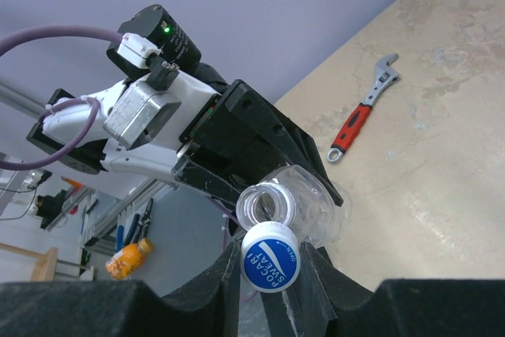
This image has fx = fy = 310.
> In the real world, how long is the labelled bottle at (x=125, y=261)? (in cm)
~13 cm.
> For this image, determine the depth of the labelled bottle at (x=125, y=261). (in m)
~0.79 m.
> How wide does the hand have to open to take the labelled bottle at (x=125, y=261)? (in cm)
~6 cm.
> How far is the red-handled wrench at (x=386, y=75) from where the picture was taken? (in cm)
~60 cm.
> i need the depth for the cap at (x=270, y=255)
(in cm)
~13 cm.
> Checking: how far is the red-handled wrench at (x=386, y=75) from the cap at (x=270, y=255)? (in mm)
~569 mm.
